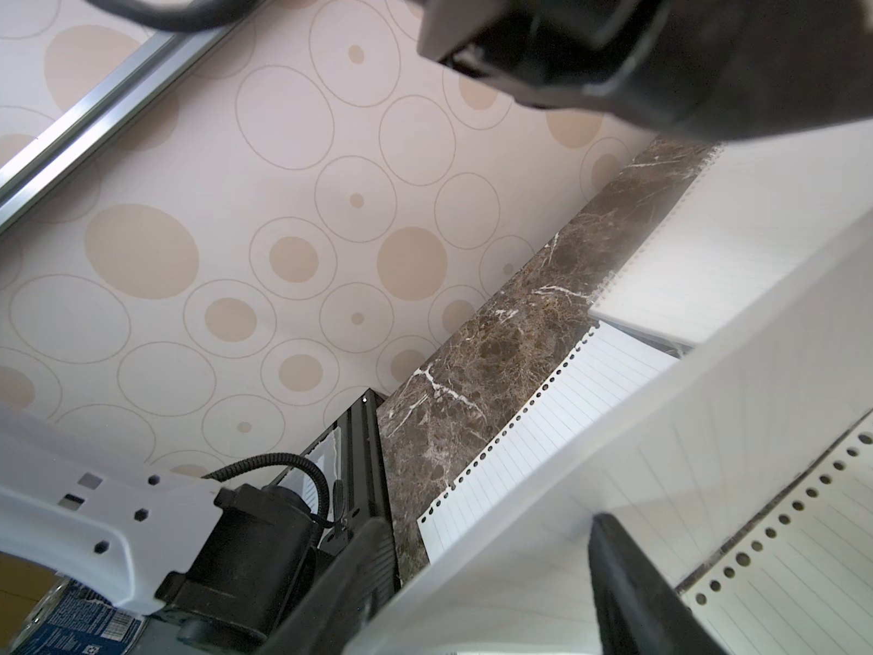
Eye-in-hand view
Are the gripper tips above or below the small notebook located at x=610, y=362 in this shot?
below
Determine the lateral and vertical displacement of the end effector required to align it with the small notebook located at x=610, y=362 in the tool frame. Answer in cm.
10.5 centimetres to the right / 8.5 centimetres down
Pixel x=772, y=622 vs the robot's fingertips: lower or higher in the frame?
lower
